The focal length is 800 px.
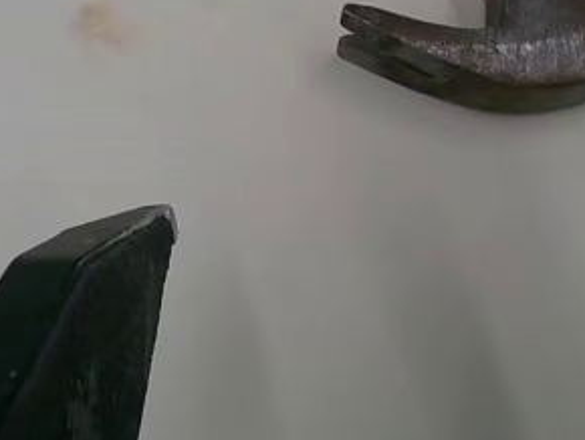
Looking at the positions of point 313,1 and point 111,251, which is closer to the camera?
point 111,251

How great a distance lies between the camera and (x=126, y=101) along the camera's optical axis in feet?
0.506

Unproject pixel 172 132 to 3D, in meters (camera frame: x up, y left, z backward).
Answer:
(0.017, 0.022, -0.153)

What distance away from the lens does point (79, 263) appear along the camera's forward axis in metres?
0.079

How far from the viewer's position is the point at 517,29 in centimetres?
14.1

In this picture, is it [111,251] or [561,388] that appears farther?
[561,388]

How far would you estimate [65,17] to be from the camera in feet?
0.521

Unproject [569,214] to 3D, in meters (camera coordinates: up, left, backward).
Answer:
(0.001, -0.053, -0.148)

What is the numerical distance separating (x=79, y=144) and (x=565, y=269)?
3.69 inches

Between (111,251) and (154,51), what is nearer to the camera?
(111,251)

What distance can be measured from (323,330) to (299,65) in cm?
5.2

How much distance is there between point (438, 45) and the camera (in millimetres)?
142

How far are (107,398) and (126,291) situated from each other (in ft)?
0.038

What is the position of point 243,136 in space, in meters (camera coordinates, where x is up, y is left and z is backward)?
(0.016, 0.009, -0.152)

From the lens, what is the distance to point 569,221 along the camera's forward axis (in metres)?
0.148

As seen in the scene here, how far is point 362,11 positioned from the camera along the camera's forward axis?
14.5 centimetres

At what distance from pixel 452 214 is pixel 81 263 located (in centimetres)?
8.5

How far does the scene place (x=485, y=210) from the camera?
0.486ft

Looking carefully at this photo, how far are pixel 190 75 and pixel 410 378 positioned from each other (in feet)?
0.231

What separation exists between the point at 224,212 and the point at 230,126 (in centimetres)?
1.7

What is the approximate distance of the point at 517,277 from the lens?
0.145 meters
